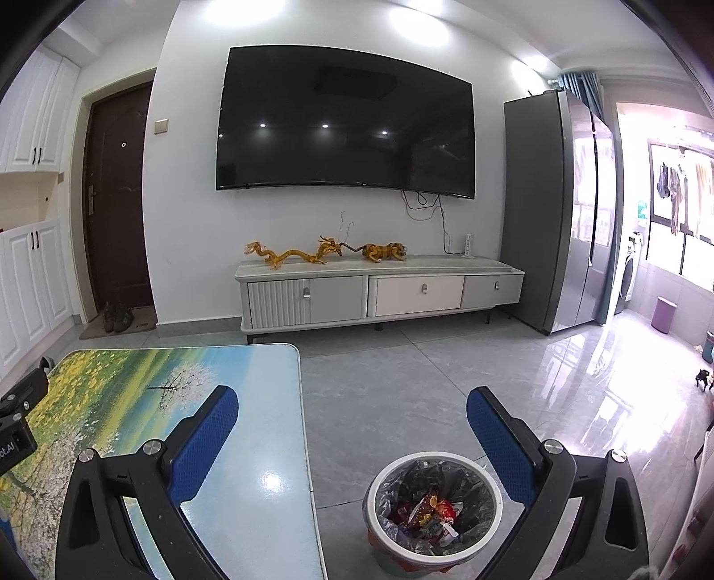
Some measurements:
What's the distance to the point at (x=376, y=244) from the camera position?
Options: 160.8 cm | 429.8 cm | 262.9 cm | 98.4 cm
160.8 cm
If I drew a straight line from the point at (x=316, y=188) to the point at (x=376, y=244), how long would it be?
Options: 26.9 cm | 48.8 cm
48.8 cm
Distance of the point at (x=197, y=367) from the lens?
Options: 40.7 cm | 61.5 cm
40.7 cm
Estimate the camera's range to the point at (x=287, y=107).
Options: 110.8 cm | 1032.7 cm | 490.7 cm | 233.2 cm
110.8 cm
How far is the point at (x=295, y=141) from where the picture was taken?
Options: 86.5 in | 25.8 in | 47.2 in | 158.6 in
47.2 in
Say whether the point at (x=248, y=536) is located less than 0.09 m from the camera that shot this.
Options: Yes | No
No
